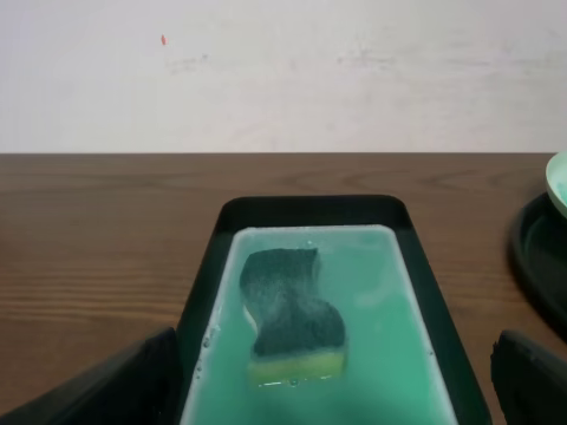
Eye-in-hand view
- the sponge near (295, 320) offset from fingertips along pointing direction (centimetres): 16.8
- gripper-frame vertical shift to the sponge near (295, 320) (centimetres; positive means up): -14.0
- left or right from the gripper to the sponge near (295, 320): left
